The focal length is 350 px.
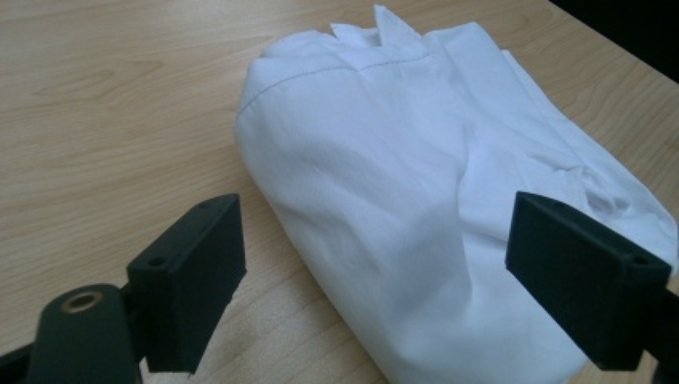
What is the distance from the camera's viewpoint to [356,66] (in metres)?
0.152

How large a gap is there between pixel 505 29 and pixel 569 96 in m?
0.088

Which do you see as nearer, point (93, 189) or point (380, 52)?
point (93, 189)

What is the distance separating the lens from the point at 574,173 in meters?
0.170

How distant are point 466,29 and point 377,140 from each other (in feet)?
0.439

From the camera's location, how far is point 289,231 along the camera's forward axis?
13.0 centimetres

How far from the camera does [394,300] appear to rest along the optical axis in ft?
0.353

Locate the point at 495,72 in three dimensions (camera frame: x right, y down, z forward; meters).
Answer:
(0.093, -0.071, 0.206)

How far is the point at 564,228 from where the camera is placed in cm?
7.7

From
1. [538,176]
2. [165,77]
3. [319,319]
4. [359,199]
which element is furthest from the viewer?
[165,77]

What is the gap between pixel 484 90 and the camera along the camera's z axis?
196mm

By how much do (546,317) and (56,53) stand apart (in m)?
0.267

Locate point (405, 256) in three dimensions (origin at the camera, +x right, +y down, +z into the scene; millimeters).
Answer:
(21, 20, 110)

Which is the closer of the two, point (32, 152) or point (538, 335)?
point (538, 335)

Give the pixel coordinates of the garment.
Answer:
[401,199]

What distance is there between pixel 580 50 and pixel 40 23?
1.351 feet

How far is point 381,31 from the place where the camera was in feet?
0.625

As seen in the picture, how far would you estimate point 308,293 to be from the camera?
14.2 cm
